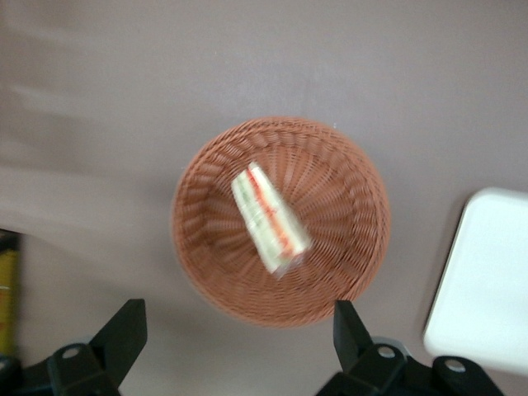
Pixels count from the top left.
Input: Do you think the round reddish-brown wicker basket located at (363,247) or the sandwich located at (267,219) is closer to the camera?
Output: the sandwich
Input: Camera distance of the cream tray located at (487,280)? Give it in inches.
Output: roughly 19.0 in
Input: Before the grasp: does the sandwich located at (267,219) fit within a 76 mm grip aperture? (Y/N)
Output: Y
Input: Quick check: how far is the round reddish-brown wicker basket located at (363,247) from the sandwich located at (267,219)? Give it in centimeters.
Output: roughly 15.4 cm
